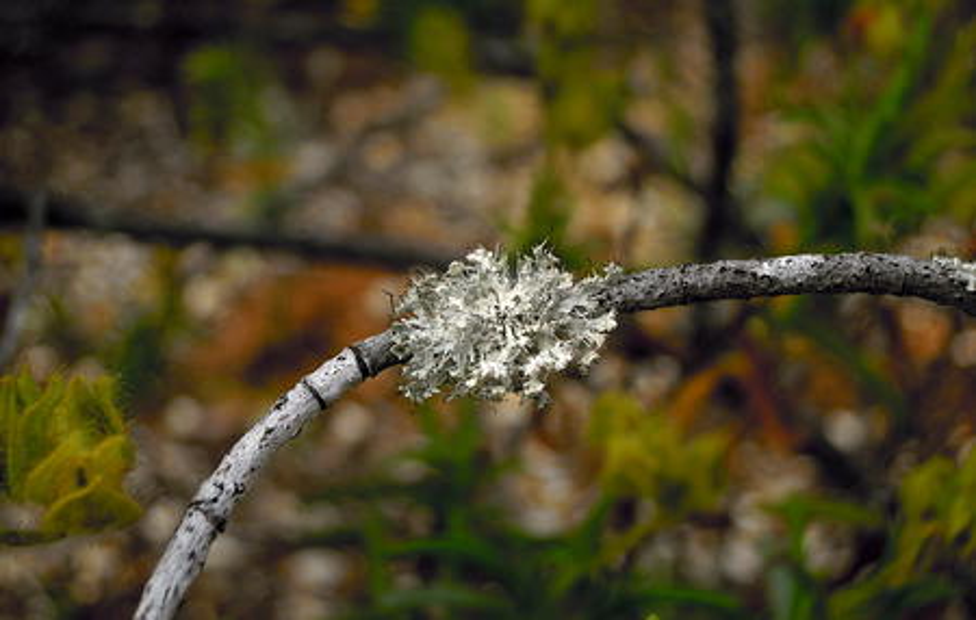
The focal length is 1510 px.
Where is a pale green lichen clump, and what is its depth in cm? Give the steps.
Location: (497, 326)
Edge pixels: (393, 345), (610, 308)
Span in pixels = √((610 − 393)² + (345 − 308)²) = 220 px
Real span ≈ 4.0 cm
Distance from the camera = focal length × real span ÷ span in pixels = 1510 × 4.0 ÷ 220 = 27.5 cm
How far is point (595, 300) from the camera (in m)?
0.273
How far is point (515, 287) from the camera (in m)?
0.282
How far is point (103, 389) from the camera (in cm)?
28.6
